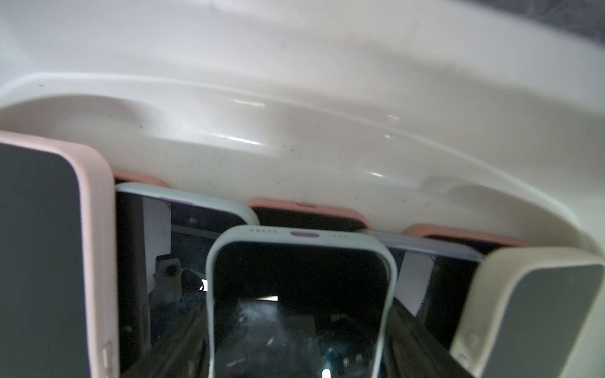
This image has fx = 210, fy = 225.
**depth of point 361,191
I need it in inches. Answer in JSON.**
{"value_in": 4.7}

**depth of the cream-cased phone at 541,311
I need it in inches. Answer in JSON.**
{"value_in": 3.8}

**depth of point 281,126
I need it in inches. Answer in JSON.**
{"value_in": 4.4}

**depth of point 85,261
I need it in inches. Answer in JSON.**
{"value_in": 3.4}

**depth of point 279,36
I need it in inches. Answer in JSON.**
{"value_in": 4.0}

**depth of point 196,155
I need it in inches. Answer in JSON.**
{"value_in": 4.5}

